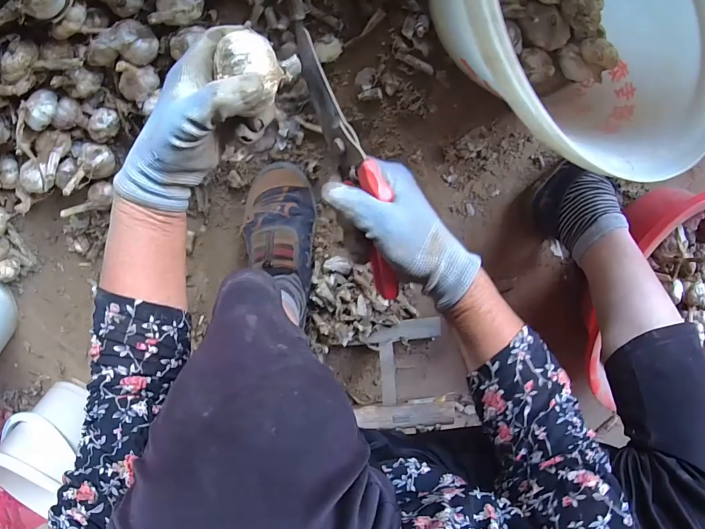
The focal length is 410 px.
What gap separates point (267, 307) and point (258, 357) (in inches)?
2.68

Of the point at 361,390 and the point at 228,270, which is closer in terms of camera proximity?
the point at 228,270

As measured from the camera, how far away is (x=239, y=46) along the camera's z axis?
9.05 inches

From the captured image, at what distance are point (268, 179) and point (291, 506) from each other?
40.1 cm

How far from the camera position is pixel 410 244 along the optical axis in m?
0.29

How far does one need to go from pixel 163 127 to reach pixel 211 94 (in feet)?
0.15

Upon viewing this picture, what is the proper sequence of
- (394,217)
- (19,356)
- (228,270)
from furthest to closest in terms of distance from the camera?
(19,356)
(228,270)
(394,217)

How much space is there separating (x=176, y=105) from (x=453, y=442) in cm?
42.2

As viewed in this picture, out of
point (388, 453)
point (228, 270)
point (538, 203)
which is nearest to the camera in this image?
point (388, 453)

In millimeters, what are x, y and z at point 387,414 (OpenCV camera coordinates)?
(47, 178, 473)

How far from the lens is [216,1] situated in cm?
38.0

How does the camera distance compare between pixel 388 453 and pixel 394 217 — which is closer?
pixel 394 217

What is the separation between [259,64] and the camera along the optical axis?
23.6 cm

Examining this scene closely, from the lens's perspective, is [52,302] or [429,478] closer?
[429,478]

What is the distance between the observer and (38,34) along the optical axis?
30.4 centimetres

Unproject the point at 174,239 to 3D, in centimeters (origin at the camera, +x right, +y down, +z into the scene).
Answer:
(-13.4, -2.1, 29.3)

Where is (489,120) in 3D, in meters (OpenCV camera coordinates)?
(0.172, -0.175, 0.462)

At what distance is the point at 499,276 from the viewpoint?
585 millimetres

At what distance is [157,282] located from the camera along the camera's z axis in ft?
0.92

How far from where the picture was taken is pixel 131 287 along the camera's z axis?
0.879 ft

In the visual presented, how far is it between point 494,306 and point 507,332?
0.87 inches

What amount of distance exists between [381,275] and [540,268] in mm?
349

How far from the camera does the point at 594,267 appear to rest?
0.41 metres
